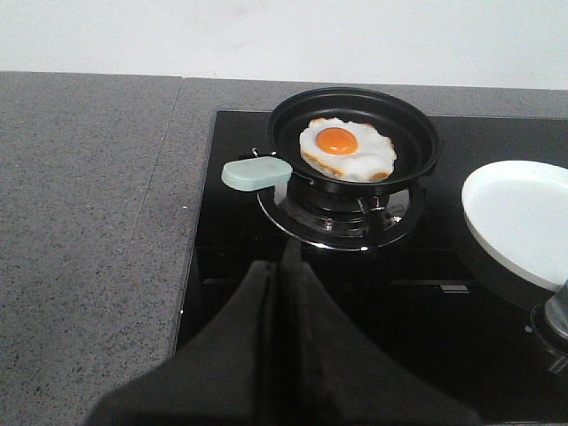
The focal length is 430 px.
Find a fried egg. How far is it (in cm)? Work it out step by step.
Location: (346, 150)
Edge pixels: (299, 141), (394, 159)
Span in the image = sqrt((394 - 299)^2 + (159 - 141)^2) = 97 px
True span ≈ 9.1 cm
Distance = focal length * true span / span in the image = 430 * 9.1 / 97 = 40.3 cm
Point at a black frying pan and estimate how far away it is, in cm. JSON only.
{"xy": [417, 133], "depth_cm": 43.1}
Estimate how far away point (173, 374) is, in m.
0.065
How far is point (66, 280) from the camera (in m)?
0.375
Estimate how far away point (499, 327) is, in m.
0.357
